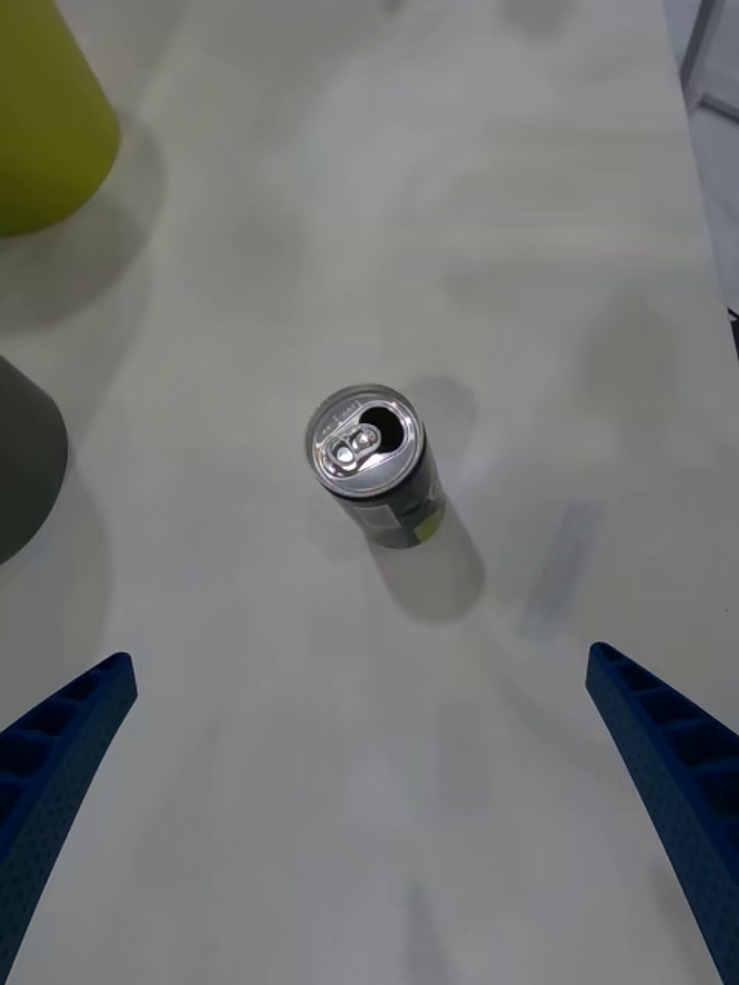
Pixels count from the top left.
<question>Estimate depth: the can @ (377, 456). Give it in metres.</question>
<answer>About 0.258 m from the camera.</answer>
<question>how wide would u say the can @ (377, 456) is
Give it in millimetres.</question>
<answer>It measures about 48 mm.</answer>
